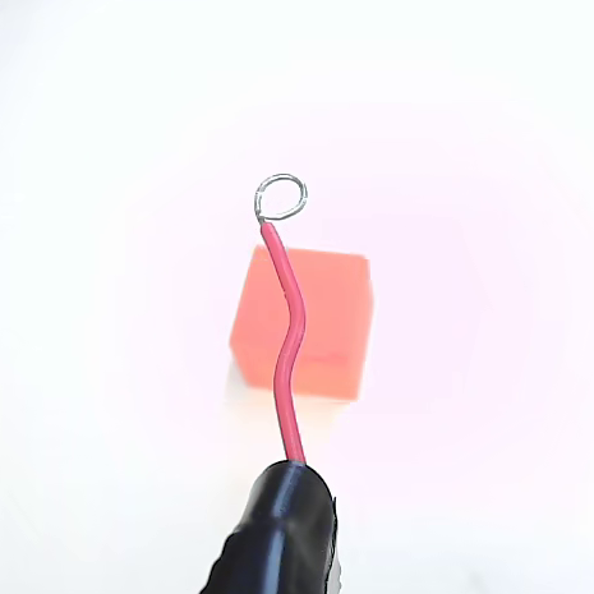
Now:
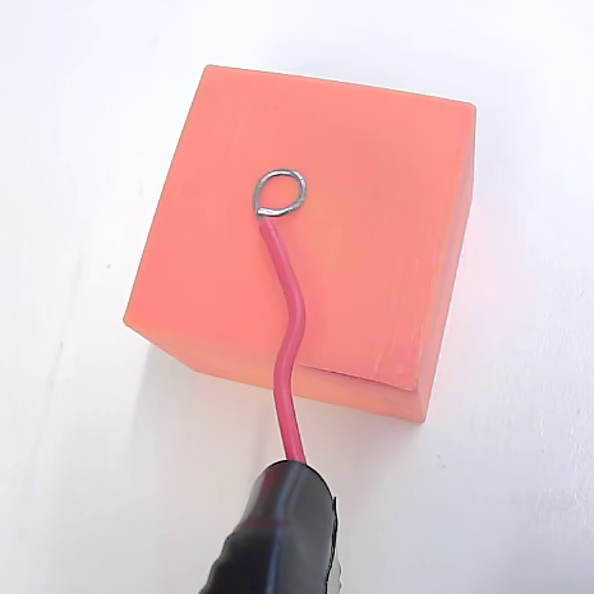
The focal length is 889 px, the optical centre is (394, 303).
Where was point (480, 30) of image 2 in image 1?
[386, 251]
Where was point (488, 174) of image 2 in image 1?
[391, 316]
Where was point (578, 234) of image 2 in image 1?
[432, 338]
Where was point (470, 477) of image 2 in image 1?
[388, 440]
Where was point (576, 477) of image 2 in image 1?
[436, 438]
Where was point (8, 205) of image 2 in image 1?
[163, 335]
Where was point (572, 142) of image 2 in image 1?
[429, 299]
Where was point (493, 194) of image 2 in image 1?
[393, 324]
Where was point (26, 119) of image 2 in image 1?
[168, 295]
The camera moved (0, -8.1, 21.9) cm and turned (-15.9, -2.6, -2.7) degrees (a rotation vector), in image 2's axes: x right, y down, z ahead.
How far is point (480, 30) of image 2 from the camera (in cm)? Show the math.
In image 1: (386, 251)
Lens distortion: too large to triangulate
Depth ≈ 19.2 cm
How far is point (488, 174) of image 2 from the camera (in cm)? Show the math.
In image 1: (391, 316)
Lens distortion: small
With the camera's turn undone = (391, 316) rotated by (15.9, 2.6, 2.7) degrees = (438, 65)
Disparity in y = 65 − 174 = -109 px
Pixels from centre = 65 − 303 = -238 px
Depth = (focal length × move down − pixels from centre × move ahead) / disparity = (889 × (-8.1) − (-238) × 21.9) / (-109) = (-7200.9 − (-5212.2)) / (-109) = -1988.7 / (-109) = 18.2 cm
